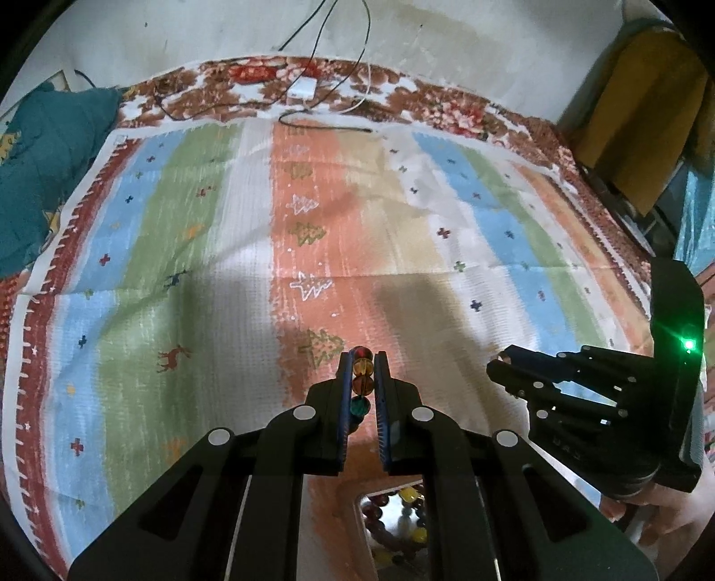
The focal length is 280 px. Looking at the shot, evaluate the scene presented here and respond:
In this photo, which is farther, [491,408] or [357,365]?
[491,408]

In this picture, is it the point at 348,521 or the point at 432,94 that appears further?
the point at 432,94

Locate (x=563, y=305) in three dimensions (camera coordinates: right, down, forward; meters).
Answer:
(0.333, 0.017, 0.367)

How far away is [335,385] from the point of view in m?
0.095

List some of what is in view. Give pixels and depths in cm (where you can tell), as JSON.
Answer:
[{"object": "striped cloth", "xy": [201, 277], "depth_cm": 24.0}, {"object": "white charger", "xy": [302, 88], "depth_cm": 55.6}, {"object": "teal cushion", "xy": [40, 170]}]

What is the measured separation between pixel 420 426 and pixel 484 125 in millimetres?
959

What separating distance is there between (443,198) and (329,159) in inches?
7.92

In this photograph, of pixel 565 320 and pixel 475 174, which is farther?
pixel 475 174

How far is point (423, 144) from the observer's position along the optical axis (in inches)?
21.22

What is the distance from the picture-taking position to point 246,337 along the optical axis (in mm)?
233

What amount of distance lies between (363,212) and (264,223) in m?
0.131

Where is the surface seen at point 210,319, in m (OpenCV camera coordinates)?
(-0.143, 0.023, 0.230)

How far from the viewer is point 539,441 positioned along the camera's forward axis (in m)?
0.106

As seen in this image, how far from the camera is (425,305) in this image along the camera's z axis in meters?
0.300

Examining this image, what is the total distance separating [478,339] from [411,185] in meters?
0.283

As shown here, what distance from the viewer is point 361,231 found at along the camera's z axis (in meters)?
0.337

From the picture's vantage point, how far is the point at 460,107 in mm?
708

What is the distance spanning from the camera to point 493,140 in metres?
0.710
